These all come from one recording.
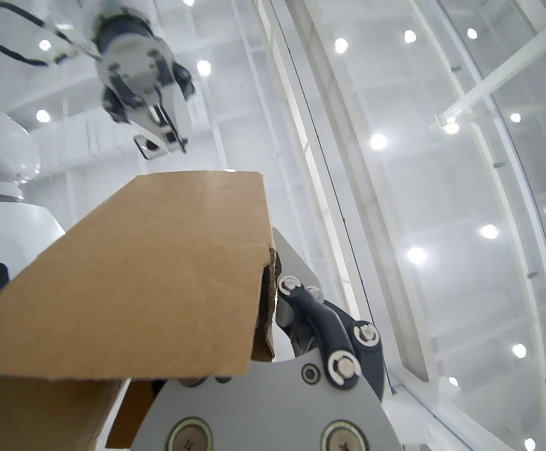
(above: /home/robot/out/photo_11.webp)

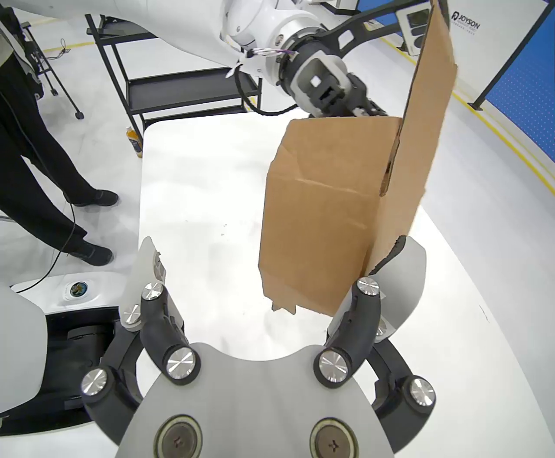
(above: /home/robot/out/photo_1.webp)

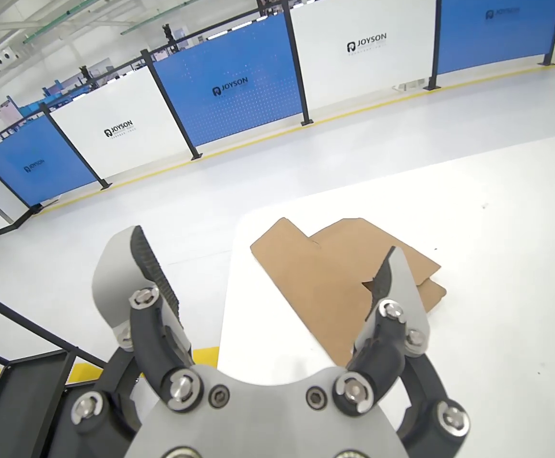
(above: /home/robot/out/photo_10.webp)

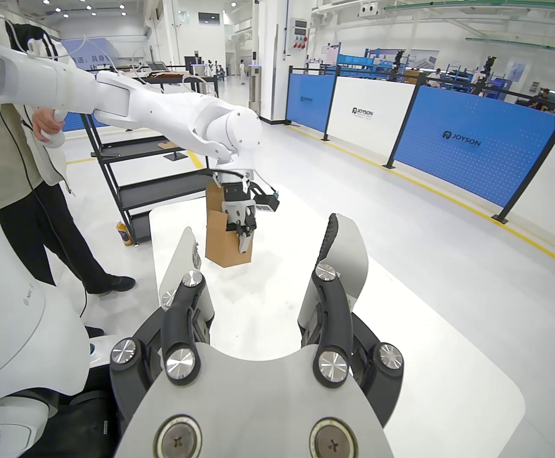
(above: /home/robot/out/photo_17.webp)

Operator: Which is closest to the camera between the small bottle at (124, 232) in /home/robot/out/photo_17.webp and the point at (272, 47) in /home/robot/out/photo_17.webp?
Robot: The small bottle at (124, 232) in /home/robot/out/photo_17.webp.
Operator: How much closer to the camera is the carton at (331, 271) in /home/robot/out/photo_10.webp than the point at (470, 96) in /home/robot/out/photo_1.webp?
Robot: 1.7 meters.
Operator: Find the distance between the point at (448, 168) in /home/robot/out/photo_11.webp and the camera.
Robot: ~5.6 meters.
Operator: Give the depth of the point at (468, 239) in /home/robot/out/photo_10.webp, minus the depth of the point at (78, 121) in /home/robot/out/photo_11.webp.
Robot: -6.4 meters.
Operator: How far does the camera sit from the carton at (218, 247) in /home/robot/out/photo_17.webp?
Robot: ~0.5 meters.
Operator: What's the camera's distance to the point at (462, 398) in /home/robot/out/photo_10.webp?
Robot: ~0.2 meters.
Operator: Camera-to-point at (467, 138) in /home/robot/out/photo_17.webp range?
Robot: ~2.0 meters.
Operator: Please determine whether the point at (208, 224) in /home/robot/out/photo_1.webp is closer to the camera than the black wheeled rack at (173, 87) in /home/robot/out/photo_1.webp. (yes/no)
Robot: Yes.
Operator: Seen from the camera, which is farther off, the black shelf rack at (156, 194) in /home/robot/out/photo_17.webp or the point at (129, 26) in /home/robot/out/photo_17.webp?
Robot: The point at (129, 26) in /home/robot/out/photo_17.webp.
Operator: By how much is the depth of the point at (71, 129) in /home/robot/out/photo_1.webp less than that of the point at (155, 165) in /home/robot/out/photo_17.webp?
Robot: 1.1 meters.
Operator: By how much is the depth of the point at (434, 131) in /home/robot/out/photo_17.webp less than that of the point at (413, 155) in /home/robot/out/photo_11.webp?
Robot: 3.5 meters.
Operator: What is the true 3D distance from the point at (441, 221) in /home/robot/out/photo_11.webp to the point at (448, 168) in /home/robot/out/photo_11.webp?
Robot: ~1.6 meters.
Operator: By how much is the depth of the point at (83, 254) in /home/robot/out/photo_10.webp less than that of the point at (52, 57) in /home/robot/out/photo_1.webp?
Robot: 0.3 meters.
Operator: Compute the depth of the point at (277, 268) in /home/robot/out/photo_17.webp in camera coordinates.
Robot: ~0.6 meters.
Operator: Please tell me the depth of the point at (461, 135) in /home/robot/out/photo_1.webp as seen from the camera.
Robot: ~1.7 meters.
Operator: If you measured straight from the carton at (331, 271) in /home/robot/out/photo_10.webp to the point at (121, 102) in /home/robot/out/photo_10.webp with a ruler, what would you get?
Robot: ~3.0 meters.
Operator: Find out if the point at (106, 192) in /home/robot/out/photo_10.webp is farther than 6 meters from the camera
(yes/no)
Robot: No.
